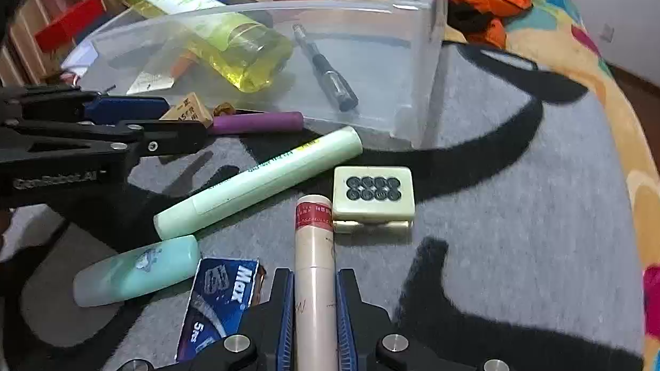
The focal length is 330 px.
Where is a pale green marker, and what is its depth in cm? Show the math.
Pixel: (329, 151)
Edge pixels: (157, 231), (358, 136)
Span in pixels = √((358 − 157)² + (231 − 136)²) = 222 px
Actual span ≈ 10.4 cm
Depth = focal length × actual span / span in pixels = 330 × 10.4 / 222 = 15.5 cm
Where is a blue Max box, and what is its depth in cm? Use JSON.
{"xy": [225, 288], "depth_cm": 12.3}
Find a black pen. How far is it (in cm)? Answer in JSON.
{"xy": [335, 86], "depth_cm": 16.0}
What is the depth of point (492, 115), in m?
0.16
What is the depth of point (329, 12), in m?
0.12
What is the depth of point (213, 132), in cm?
19.3
